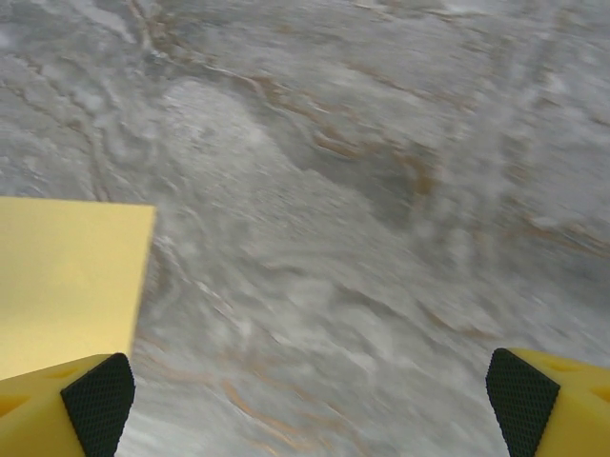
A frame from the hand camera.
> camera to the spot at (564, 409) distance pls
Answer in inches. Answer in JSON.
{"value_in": 2.7}
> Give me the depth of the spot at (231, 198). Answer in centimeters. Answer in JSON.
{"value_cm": 20.6}
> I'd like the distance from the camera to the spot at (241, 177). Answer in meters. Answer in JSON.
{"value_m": 0.208}
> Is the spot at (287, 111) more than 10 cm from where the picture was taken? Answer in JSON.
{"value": true}
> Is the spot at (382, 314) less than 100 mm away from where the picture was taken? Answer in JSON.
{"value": false}
